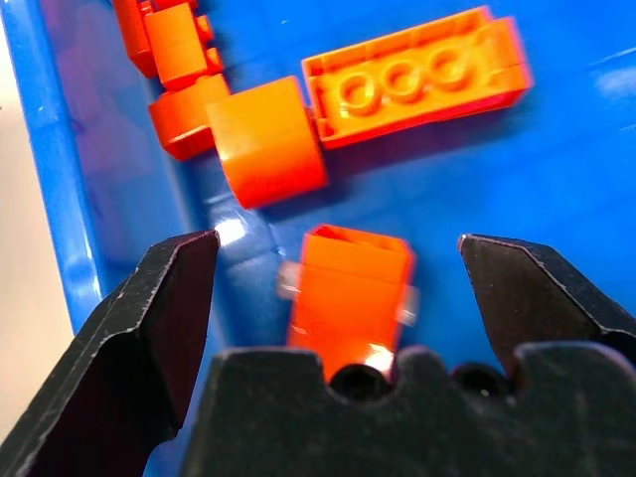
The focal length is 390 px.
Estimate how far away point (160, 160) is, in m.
0.13
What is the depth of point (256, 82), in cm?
15.0
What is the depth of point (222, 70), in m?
0.15
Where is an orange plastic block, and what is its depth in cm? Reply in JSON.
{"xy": [458, 65], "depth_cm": 12.2}
